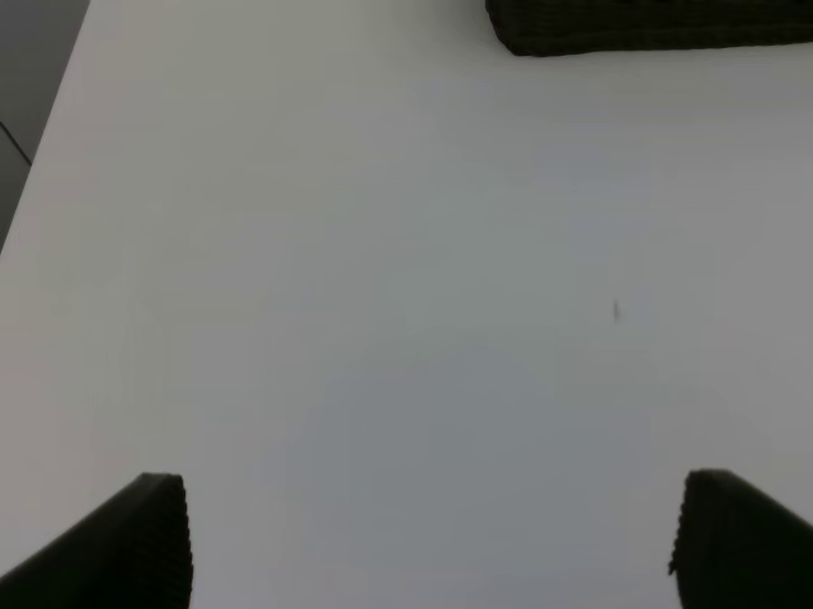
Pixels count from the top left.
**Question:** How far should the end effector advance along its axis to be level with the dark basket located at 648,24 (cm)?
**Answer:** Roughly 38.2cm.

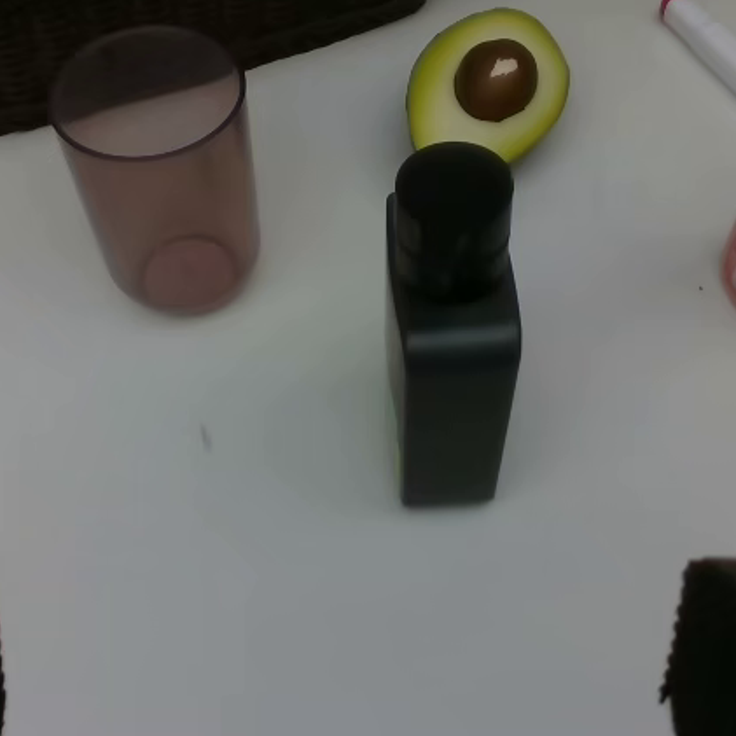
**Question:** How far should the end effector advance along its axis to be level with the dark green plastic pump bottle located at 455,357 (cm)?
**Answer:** Roughly 16.7cm.

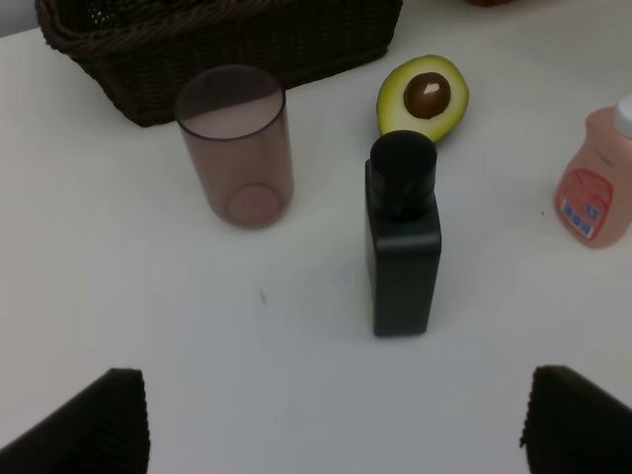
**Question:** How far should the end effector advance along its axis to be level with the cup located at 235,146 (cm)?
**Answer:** Roughly 23.9cm.

